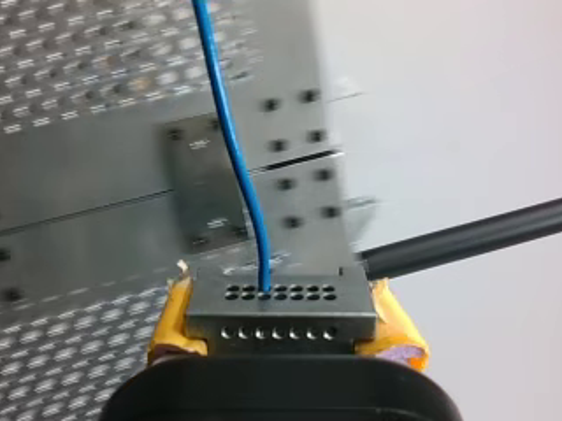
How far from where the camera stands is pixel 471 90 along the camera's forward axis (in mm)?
438

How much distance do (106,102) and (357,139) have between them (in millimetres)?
194

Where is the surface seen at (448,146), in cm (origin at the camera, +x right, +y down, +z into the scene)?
(13.9, -5.3, 44.4)

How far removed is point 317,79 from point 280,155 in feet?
0.203

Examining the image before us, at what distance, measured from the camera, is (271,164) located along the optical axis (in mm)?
401

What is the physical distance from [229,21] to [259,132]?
8.0 centimetres

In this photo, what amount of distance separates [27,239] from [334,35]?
275 mm

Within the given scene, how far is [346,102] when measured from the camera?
421 mm

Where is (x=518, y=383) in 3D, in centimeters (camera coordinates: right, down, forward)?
(21.9, 15.9, 48.7)

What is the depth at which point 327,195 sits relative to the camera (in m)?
0.409

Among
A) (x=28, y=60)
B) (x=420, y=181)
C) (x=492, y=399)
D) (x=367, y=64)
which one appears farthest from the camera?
(x=492, y=399)

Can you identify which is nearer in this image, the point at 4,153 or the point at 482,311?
the point at 4,153

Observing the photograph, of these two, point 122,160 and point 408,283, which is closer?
point 122,160

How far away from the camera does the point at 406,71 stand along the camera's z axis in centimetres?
42.6

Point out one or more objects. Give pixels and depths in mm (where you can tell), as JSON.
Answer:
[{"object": "connector", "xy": [280, 304]}, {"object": "dark post", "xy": [504, 228], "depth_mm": 467}, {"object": "blue cable", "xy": [237, 165]}]

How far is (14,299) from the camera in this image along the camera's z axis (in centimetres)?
38.5

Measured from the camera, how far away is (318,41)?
1.293 ft

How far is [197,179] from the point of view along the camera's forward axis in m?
0.390
